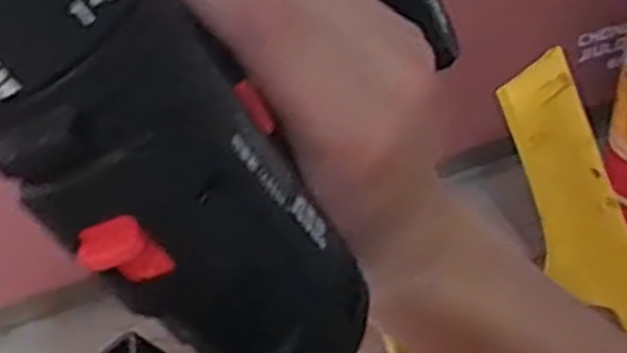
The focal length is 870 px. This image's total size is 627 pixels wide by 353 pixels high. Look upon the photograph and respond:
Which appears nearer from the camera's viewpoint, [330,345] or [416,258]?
[330,345]

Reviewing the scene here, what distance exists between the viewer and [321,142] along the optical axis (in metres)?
0.23

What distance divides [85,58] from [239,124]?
0.133ft

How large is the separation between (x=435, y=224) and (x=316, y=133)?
0.08 m

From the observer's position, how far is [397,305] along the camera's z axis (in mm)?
286

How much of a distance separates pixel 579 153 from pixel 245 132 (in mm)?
810

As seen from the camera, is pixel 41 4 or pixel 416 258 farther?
pixel 416 258

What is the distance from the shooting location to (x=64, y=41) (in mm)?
169

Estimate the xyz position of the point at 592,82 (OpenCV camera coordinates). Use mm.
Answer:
(401, -134, 1230)

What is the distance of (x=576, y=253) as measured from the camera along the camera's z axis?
1009mm

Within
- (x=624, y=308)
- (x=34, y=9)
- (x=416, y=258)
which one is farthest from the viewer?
(x=624, y=308)

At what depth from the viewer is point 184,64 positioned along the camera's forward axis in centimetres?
18.7

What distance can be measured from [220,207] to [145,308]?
0.03 m

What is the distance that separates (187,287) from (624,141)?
101.9cm

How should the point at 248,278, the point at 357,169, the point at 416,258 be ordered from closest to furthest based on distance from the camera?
the point at 248,278 → the point at 357,169 → the point at 416,258

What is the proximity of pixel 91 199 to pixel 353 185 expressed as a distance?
81 millimetres

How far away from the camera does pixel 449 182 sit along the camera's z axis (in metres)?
1.40

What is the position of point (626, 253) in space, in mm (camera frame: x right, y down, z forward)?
(348, 86, 955)

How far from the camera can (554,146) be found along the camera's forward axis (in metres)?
0.96

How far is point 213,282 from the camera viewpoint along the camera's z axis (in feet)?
0.68

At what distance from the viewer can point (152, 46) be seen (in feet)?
0.59

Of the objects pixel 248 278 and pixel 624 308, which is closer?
pixel 248 278

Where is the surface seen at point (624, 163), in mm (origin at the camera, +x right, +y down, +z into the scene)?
(412, -16, 1131)
